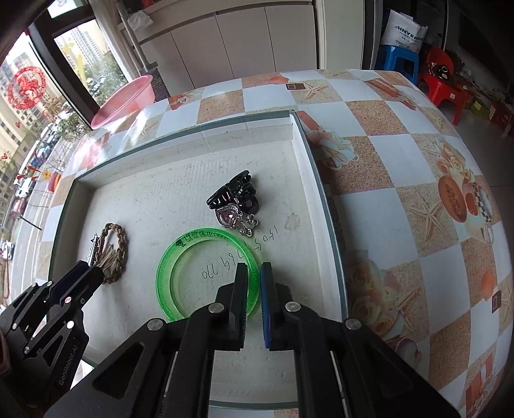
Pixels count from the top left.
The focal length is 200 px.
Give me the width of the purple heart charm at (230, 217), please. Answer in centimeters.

Around 1.7 centimeters across.

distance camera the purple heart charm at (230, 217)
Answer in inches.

I'd say 5.7 inches.

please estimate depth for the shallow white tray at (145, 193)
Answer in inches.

Roughly 7.2 inches.

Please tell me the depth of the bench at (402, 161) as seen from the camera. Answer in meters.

Roughly 0.148 meters from the viewpoint.

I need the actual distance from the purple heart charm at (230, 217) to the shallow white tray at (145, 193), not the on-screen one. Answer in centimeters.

Looks like 10.6 centimeters.

